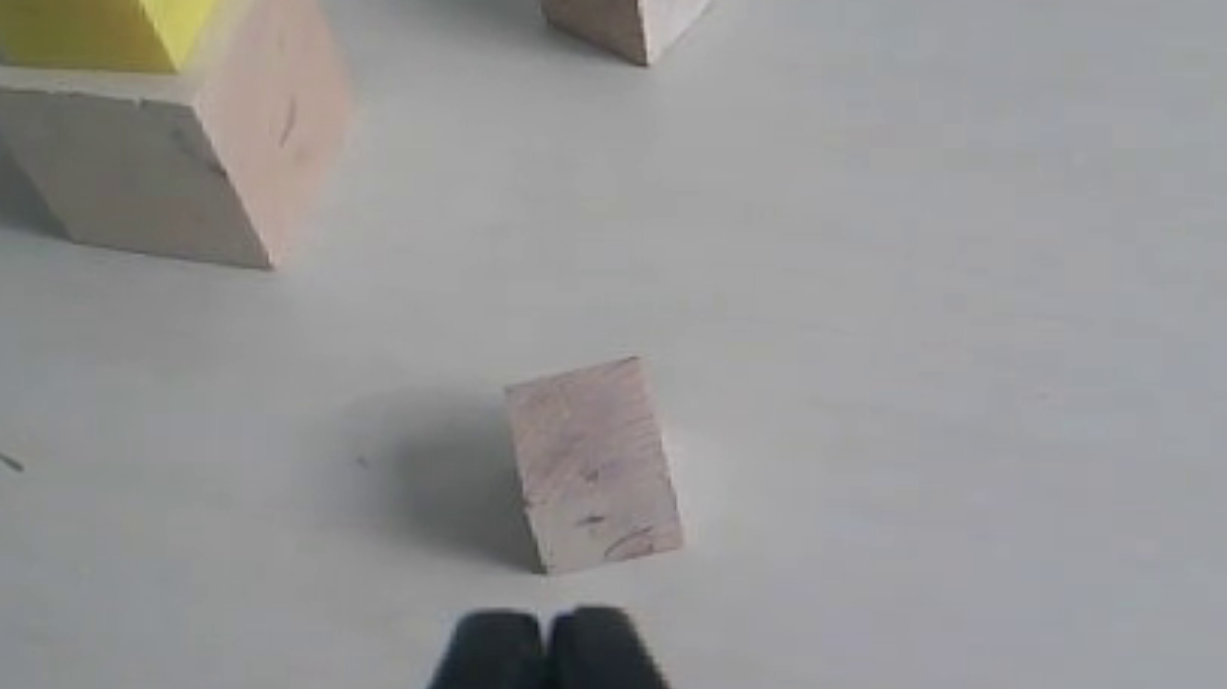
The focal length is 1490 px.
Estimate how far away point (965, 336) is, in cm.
43.4
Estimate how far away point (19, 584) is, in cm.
44.3
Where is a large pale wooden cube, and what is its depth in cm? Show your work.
Location: (200, 161)
Edge pixels: (47, 203), (343, 65)
Size in pixels = √((343 − 47)² + (203 − 65)²) = 327 px
True size ≈ 11.0 cm
Depth = focal length × true size ÷ size in pixels = 1490 × 11.0 ÷ 327 = 50.1 cm
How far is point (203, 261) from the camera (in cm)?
50.5
